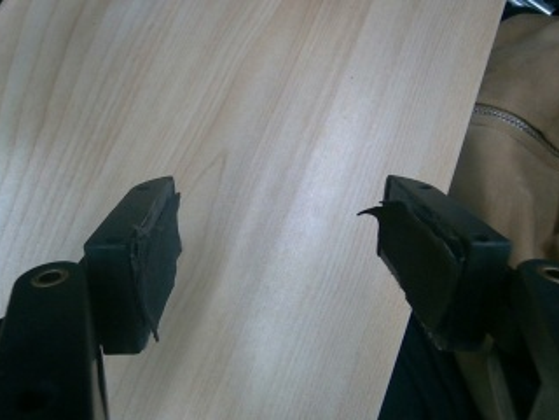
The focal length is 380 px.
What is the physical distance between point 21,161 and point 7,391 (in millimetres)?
148

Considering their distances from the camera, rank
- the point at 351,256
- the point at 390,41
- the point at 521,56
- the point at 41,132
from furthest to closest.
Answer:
the point at 521,56, the point at 390,41, the point at 351,256, the point at 41,132

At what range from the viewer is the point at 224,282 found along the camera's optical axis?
0.599ft

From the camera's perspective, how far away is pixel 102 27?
0.592ft

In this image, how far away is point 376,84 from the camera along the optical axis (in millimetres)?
221

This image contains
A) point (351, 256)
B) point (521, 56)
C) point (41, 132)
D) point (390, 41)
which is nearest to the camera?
point (41, 132)

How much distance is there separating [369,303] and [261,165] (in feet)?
0.302

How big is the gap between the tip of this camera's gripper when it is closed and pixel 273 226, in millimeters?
86

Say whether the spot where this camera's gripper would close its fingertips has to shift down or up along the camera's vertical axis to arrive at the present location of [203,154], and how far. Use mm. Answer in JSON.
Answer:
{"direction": "up", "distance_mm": 23}

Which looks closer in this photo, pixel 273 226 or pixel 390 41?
pixel 273 226

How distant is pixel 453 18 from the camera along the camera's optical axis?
0.244 m

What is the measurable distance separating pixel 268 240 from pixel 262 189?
0.085 feet

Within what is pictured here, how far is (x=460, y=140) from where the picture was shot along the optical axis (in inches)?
9.19

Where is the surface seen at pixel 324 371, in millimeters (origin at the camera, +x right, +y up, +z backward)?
(22, -81, -192)

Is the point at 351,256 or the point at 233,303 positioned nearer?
the point at 233,303

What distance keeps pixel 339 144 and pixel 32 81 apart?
0.155 m

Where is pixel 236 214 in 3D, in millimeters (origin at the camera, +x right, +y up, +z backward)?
(-22, -2, -188)

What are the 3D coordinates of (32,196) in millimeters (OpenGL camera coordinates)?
(-112, 6, -163)

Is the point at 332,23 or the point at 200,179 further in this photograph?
the point at 332,23

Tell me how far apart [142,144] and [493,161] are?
0.666 feet

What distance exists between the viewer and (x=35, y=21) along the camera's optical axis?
172mm

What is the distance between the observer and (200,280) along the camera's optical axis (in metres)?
0.179

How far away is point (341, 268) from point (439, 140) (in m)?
0.098

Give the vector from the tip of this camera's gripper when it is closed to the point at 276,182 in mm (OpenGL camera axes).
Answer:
(1, 9, -89)

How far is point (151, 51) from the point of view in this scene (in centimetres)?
18.6

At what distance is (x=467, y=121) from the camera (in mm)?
237

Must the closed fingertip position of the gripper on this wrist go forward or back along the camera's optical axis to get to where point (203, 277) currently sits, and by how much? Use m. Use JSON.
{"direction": "forward", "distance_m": 0.072}
